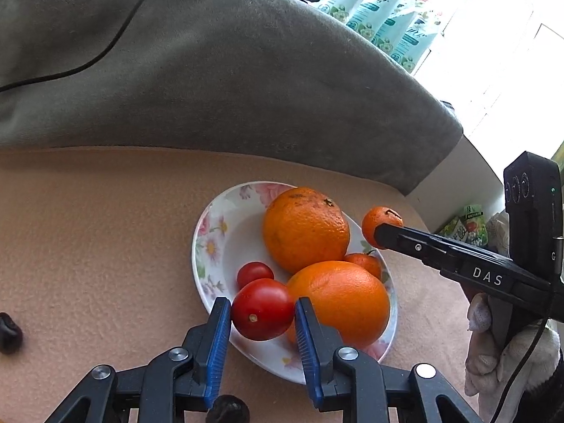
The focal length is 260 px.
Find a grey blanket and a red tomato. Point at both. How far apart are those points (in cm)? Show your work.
Grey blanket: pixel (220, 63), depth ≈ 17.3 cm
Red tomato: pixel (262, 310), depth ≈ 11.4 cm
Difference across the image ≈ 17.5 cm
Depth difference = 17.3 - 11.4 = 5.9 cm
Straight-line distance = √(difference across the image² + depth difference²) = √(17.5² + 5.9²) = 18.5 cm
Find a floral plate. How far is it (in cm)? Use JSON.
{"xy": [226, 239], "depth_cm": 19.4}
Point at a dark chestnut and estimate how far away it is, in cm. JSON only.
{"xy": [229, 414], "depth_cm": 11.7}
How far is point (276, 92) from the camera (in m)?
0.215
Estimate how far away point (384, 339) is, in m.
0.180
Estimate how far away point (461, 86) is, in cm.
112.9
